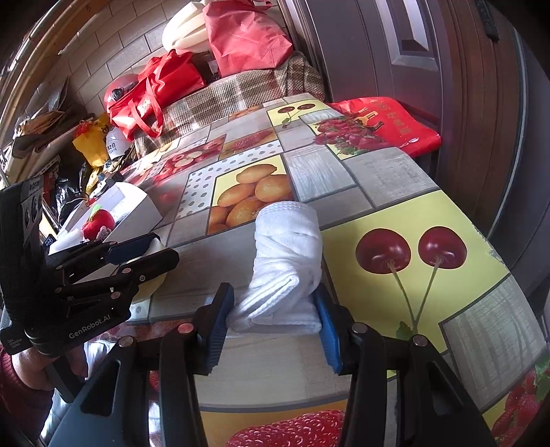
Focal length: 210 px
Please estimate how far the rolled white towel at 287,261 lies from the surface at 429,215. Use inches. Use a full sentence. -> A straight line from the rolled white towel at 287,261 to the surface at 429,215 would be 4.8 in long.
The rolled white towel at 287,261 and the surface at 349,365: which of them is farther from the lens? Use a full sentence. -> Comparing how far the rolled white towel at 287,261 and the surface at 349,365 are from the camera, the farther is the rolled white towel at 287,261.
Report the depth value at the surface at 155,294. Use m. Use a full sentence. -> The surface at 155,294 is at a depth of 0.172 m.
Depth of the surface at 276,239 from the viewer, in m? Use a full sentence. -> The range from the camera to the surface at 276,239 is 0.121 m.
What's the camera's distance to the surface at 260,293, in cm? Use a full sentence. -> From where the picture was taken, the surface at 260,293 is about 9.5 cm away.
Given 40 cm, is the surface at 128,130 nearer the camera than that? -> No.
